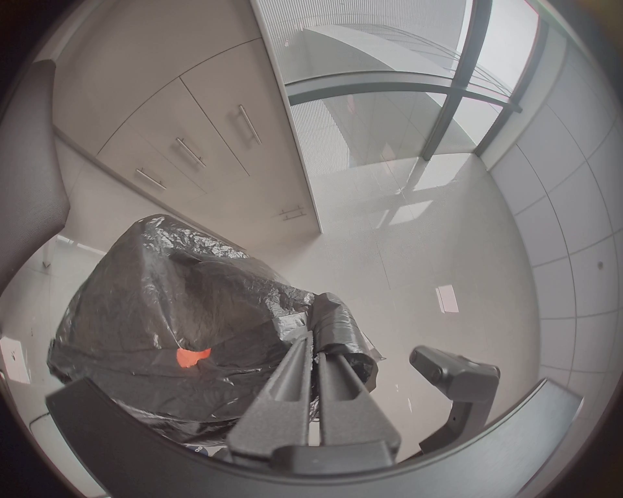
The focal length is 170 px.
Pixel <297, 277> — depth, in metres? Format: JSON -> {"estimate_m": 1.28}
Give an estimate of the distance between pixel <422, 230> and pixel <171, 161>. I need it in metres. Format: JSON -> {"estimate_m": 1.60}
closest to cam between pixel <422, 230> and pixel <171, 161>? Format: JSON -> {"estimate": "pixel <171, 161>"}
Looking at this photo, is pixel <339, 240> or pixel <281, 226> farther from where the picture was taken? Format: JSON -> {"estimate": "pixel <339, 240>"}
Report the depth value at pixel <288, 261>. I need it in metres. Format: JSON -> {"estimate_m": 1.33}
How far would I have to move to get from pixel <297, 277> to pixel <288, 261> in a straight line, in metres? Format: JSON -> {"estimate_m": 0.15}
Pixel <344, 115> is how far from the camera, in metres? Format: JSON -> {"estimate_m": 0.90}
